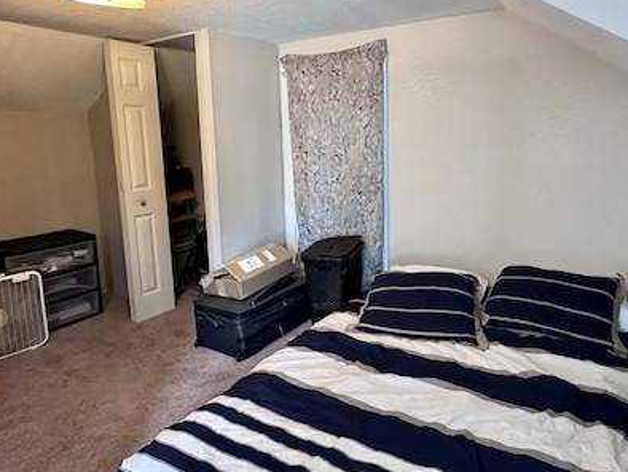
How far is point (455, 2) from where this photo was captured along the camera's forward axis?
7.23ft

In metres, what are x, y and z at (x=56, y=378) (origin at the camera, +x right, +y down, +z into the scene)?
(-1.49, 0.82, 2.91)

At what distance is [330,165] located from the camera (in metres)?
3.23

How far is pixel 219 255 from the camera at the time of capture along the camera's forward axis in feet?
11.0

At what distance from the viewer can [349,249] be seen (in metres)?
3.00

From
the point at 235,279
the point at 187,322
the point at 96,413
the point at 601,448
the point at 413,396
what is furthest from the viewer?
the point at 187,322

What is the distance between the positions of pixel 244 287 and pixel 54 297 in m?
1.53

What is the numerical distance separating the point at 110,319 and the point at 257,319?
1392mm

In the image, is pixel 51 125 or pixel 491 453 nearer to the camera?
pixel 491 453

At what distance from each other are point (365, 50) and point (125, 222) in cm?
214

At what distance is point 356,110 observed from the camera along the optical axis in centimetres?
299

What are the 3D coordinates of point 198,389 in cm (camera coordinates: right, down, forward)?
(-62, 84, 264)

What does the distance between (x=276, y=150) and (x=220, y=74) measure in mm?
746

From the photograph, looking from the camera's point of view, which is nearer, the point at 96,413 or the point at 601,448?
the point at 601,448

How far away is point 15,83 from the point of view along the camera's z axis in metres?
3.30

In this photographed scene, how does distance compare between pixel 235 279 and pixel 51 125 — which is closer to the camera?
pixel 235 279

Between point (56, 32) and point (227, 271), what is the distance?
6.46 ft

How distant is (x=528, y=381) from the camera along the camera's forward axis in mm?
1730

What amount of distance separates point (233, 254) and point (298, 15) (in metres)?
1.77

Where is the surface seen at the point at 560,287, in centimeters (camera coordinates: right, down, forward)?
(125, 26, 206)

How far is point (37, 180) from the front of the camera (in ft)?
12.3

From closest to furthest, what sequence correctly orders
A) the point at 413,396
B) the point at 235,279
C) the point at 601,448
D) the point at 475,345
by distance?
1. the point at 601,448
2. the point at 413,396
3. the point at 475,345
4. the point at 235,279

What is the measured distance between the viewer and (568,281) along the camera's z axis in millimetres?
2072
